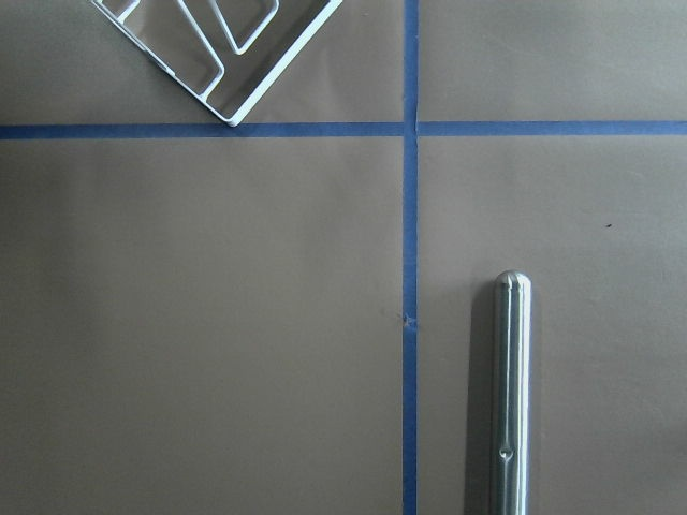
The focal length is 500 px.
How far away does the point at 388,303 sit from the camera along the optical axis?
34.5 cm

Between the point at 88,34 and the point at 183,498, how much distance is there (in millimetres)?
330

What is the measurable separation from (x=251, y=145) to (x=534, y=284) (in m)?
0.217

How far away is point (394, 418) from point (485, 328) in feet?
0.291

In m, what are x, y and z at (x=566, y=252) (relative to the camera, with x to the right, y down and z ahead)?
(0.152, -0.005, 0.343)

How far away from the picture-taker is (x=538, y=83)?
342mm

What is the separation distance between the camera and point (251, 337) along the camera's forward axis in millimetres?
347

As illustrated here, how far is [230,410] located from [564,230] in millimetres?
262

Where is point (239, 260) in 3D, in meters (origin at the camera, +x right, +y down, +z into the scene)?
(-0.072, 0.000, 0.347)

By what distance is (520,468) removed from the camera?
0.327m

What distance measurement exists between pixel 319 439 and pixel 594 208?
0.247 metres

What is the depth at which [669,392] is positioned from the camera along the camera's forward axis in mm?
342

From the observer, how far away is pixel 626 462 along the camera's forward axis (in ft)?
1.127

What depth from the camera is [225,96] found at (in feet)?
1.128

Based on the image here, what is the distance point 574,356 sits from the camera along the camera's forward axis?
1.127 ft

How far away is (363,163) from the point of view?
34.5 centimetres

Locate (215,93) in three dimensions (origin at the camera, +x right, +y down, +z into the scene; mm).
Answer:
(-89, -115, 344)

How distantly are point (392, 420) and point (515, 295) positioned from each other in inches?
4.71
